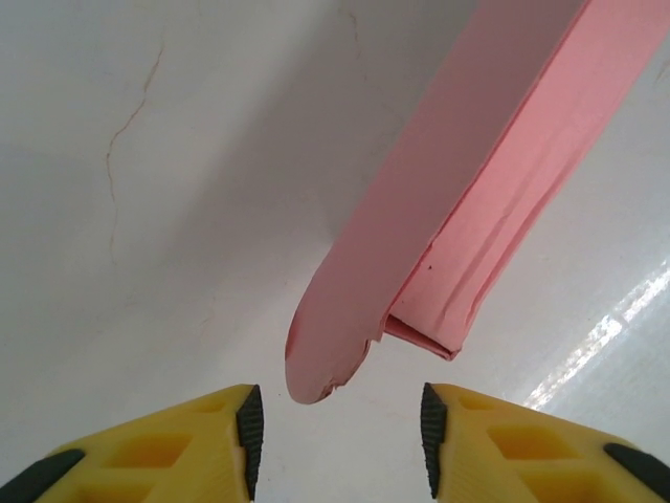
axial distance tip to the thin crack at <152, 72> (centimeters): 18.1
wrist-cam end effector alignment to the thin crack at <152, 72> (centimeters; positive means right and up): (-10.6, 6.3)
